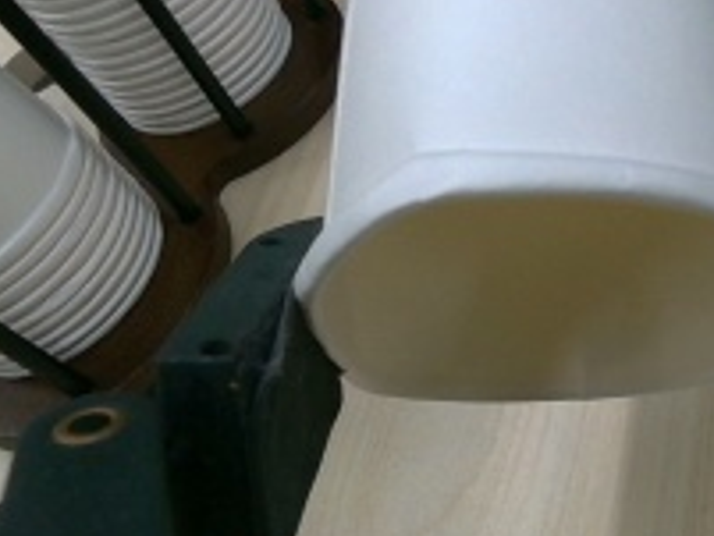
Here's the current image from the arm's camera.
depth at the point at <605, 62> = 5.9 centimetres
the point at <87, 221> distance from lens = 23.7 centimetres
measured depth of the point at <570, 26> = 6.1 centimetres
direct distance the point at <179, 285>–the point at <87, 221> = 3.4 centimetres
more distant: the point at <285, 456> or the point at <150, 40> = the point at <150, 40>
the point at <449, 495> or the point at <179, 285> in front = the point at <449, 495>
